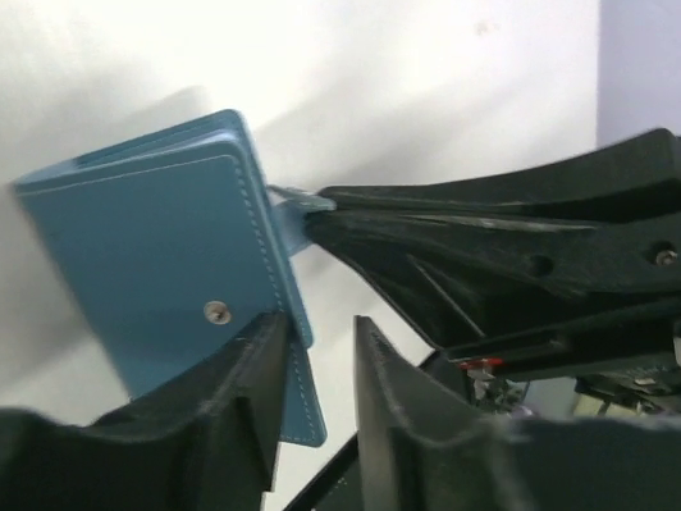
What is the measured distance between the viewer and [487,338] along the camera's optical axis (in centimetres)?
19.5

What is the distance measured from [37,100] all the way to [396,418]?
0.501 ft

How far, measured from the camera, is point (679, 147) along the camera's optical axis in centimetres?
16.3

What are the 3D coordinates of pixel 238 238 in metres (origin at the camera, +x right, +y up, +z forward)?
(-0.027, 0.004, 0.135)

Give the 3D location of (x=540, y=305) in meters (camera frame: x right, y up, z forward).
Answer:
(0.072, -0.018, 0.179)

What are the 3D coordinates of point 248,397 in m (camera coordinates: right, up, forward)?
(-0.017, -0.026, 0.090)

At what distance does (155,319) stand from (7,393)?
0.182 feet

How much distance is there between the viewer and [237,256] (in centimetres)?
13.8

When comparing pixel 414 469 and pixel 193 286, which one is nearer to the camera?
pixel 414 469

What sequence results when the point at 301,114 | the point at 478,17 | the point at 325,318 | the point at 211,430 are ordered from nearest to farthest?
the point at 211,430 < the point at 301,114 < the point at 325,318 < the point at 478,17

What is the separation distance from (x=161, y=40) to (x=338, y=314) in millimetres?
164

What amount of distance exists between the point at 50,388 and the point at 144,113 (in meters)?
0.104

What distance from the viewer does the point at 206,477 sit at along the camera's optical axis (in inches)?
2.52

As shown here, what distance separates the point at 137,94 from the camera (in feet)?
0.593

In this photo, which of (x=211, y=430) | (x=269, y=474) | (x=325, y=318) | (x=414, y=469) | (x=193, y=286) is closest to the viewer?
(x=414, y=469)

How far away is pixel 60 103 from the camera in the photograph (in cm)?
16.2

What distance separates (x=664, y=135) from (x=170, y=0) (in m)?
0.179

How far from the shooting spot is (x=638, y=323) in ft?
0.545

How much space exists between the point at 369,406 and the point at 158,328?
0.098 m

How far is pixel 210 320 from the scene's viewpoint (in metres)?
0.153

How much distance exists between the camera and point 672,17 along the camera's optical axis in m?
0.539

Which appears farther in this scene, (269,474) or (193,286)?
(193,286)

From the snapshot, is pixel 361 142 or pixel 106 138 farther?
pixel 361 142
